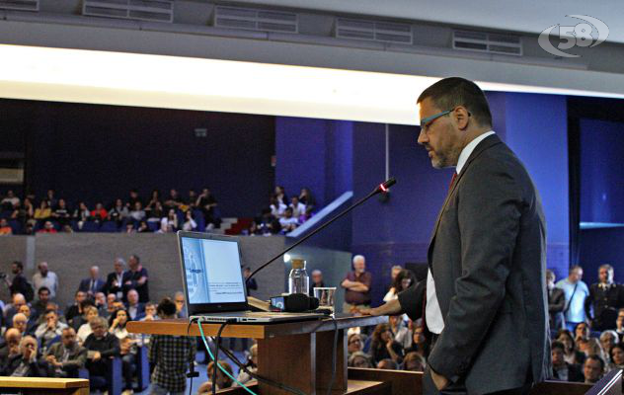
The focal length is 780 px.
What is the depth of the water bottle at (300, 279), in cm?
258.8
